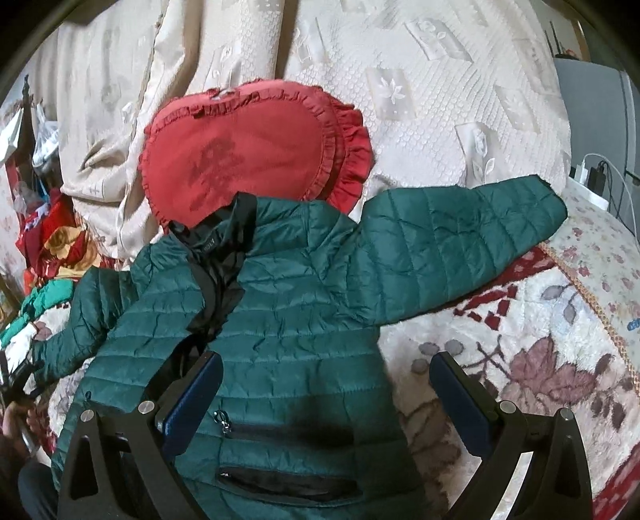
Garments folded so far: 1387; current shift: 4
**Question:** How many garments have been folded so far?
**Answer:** So far, 1387 garments have been folded.

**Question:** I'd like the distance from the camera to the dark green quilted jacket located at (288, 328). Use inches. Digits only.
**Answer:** 11.5

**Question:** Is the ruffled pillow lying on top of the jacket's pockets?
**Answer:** No, it's above the jacket's collar.

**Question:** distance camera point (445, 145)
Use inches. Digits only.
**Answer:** 13.8

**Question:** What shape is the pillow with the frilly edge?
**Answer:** Heart-shaped

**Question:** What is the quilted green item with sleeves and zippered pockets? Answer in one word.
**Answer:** Jacket

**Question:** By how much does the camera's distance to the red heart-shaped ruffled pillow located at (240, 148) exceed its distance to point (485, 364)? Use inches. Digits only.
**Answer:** 3.8

